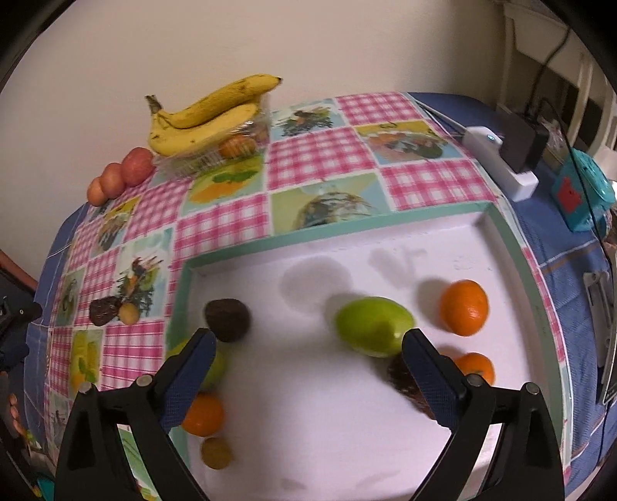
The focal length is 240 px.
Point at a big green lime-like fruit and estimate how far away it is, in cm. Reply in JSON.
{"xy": [373, 326], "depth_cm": 13.5}
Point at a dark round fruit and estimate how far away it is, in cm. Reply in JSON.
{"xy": [228, 317], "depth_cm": 16.3}
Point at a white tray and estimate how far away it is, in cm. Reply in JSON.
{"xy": [318, 427], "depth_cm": 13.8}
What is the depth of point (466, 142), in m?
0.234
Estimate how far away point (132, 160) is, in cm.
33.3
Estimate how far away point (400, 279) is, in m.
0.179
